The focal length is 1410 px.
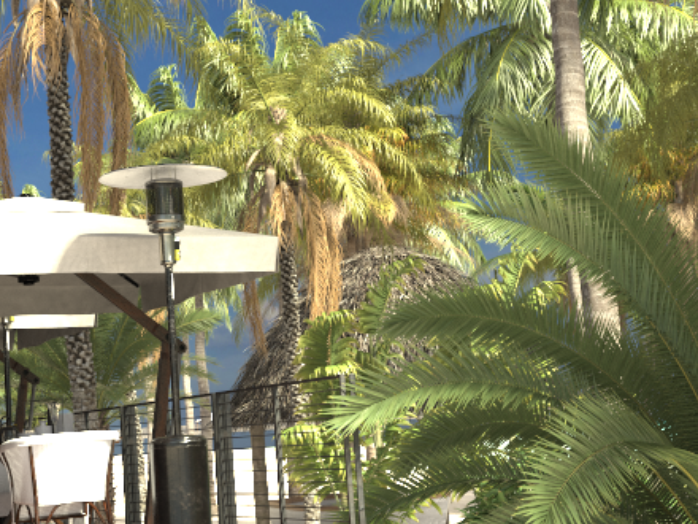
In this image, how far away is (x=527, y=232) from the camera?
738cm

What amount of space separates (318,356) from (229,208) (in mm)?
25357

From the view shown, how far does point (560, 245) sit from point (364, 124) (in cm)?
2705

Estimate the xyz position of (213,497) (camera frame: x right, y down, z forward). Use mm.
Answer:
(-4726, 8198, 49128)

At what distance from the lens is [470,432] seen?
9.38 meters

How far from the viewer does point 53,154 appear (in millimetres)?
22641

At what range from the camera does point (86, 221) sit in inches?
334

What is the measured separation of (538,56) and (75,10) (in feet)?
39.9

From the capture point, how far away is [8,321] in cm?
1047

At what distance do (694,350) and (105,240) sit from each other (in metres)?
3.48

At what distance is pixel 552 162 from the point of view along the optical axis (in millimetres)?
8546

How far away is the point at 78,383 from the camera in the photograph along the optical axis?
22.4 meters

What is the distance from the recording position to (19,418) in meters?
12.1

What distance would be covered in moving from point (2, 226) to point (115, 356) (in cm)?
1617

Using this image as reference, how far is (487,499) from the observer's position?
1436 centimetres

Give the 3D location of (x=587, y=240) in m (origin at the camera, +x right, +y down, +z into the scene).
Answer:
(1.29, -0.12, 7.62)

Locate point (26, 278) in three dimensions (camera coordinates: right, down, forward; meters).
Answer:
(-2.04, 0.10, 8.86)
